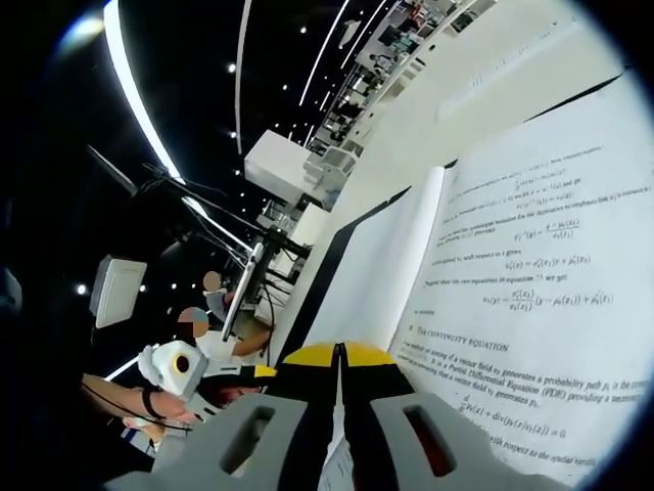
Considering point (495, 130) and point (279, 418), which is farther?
point (495, 130)

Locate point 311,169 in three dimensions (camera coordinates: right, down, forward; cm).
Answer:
(-44.4, -146.8, 373.0)

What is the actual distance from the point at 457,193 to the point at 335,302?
17.2cm

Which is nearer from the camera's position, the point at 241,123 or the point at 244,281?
the point at 244,281

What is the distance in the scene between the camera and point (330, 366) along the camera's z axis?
0.272 feet

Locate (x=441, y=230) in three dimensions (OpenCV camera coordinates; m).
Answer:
(0.063, -0.011, 0.116)

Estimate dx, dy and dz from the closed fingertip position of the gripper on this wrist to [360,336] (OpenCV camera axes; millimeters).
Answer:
(14, 0, 21)

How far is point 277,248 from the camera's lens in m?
0.64

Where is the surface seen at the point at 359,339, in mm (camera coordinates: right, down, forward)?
(17, 64, 145)

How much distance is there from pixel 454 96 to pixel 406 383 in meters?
0.33

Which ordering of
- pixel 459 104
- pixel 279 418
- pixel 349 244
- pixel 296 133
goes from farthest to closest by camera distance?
pixel 296 133
pixel 349 244
pixel 459 104
pixel 279 418

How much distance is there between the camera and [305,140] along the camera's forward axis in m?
5.14

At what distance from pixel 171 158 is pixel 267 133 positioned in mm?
3014

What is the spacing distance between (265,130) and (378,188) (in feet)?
16.77

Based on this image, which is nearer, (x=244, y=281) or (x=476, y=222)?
(x=476, y=222)

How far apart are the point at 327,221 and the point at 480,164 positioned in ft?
1.70

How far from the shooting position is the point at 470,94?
0.17 metres

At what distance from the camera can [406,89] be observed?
614mm

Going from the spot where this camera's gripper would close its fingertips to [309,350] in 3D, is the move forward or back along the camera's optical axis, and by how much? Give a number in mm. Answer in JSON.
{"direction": "back", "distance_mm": 29}

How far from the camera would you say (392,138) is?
0.41 metres

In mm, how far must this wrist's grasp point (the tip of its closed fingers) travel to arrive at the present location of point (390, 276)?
61

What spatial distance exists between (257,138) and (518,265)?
5.27m

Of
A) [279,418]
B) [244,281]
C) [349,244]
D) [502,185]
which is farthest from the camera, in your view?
[244,281]

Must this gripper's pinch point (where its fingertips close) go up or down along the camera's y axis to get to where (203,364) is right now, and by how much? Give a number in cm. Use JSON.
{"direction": "down", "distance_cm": 9.7}

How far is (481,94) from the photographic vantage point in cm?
14.3

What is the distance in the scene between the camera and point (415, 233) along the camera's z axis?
14.4 centimetres

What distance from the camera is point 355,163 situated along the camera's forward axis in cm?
300.5
